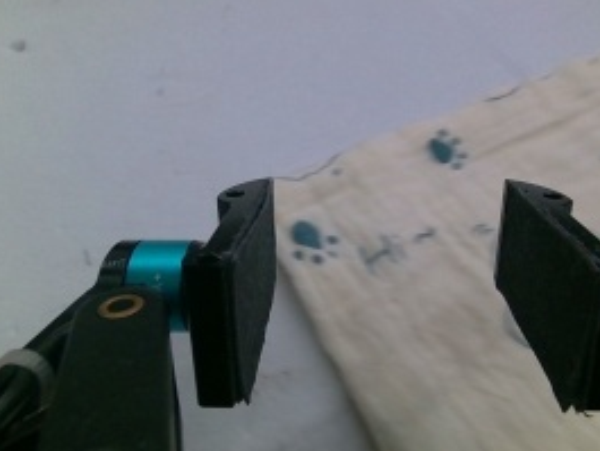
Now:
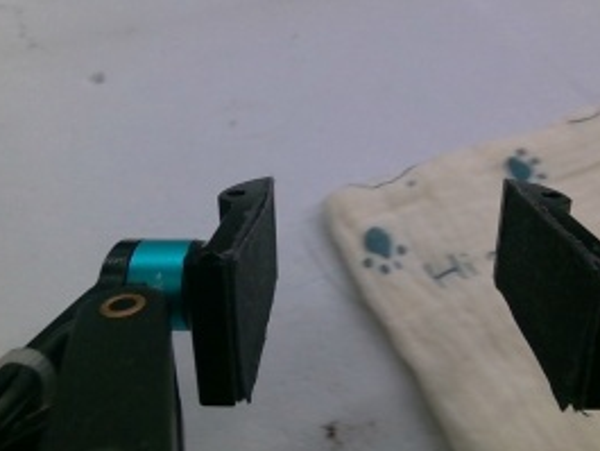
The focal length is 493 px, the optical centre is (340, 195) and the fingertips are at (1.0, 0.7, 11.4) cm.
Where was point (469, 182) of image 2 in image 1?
[394, 166]
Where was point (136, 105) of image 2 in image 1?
[61, 75]
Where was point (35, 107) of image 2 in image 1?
out of view
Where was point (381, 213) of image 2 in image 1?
[308, 205]
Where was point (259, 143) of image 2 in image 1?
[190, 121]
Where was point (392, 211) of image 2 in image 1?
[319, 202]
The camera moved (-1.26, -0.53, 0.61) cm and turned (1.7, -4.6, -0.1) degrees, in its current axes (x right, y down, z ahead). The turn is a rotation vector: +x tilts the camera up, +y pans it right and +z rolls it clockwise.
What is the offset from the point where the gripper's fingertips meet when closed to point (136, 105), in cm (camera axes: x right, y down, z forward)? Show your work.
Match in image 1: (61, 75)
Lens distortion: small, but there's too little parallax to triangulate reliably
Depth ≈ 18.4 cm
Right of the camera = (x − centre x) × depth / focal length = (136 − 340) × 18.4 / 493 = -7.6 cm
Down from the camera = (y − centre y) × depth / focal length = (105 − 195) × 18.4 / 493 = -3.4 cm
From the fingertips = (right, down, depth) − fingertips = (-7.6, -3.4, 18.4) − (1.0, 0.7, 11.4) = (-8.6, -4.1, 7.0) cm
Between the fingers? no
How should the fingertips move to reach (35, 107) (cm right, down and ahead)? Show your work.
Match in image 1: out of view, so can't triangulate
Depth ≈ 17.8 cm
Right of the camera = (x − centre x) × depth / focal length = (35 − 340) × 17.8 / 493 = -11.0 cm
Down from the camera = (y − centre y) × depth / focal length = (107 − 195) × 17.8 / 493 = -3.2 cm
From the fingertips = (right, down, depth) − fingertips = (-11.0, -3.2, 17.8) − (1.0, 0.7, 11.4) = (-12.0, -3.9, 6.4) cm
Between the fingers? no
